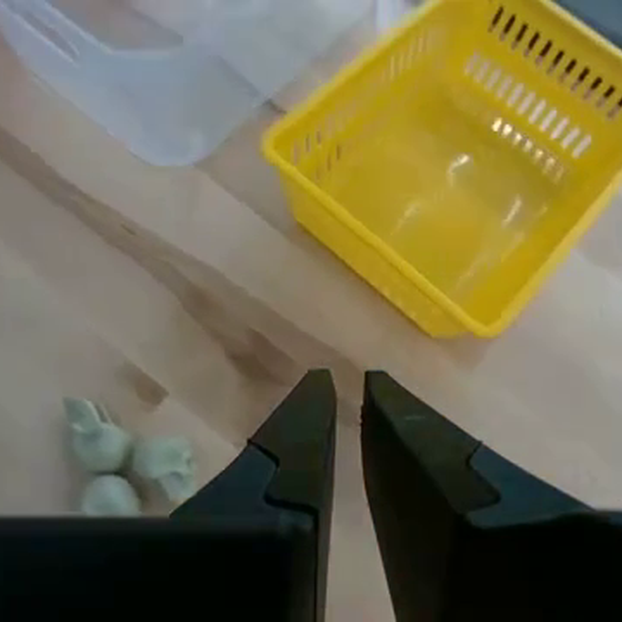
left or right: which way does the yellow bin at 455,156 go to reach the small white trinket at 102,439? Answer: left
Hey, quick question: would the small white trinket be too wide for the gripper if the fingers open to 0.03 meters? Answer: no
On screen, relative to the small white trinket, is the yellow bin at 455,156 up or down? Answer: up
